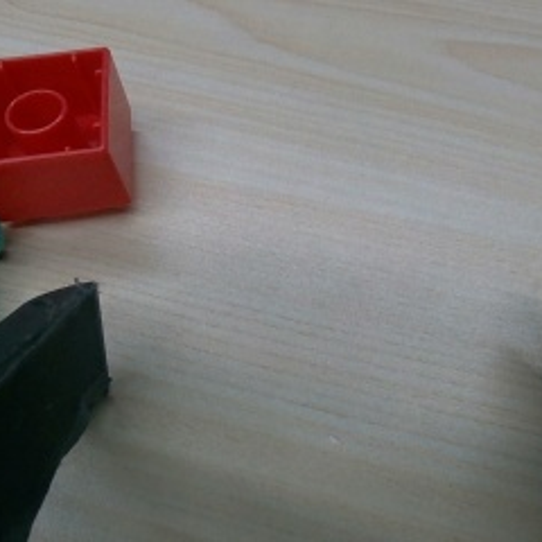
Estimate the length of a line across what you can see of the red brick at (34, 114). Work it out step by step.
True size ≈ 3.6 cm
Edge pixels: (28, 57), (46, 219)
Size in the image = sqrt((46 - 28)^2 + (219 - 57)^2) = 163 px
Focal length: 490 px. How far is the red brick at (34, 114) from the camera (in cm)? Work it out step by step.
Depth = focal length * true size / size in the image = 490 * 3.6 / 163 = 10.8 cm
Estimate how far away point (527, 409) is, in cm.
9.6
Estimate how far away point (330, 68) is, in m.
0.141
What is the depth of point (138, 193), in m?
0.121
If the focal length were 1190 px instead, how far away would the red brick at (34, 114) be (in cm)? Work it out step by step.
Depth = focal length * true size / size in the image = 1190 * 3.6 / 163 = 26.3 cm
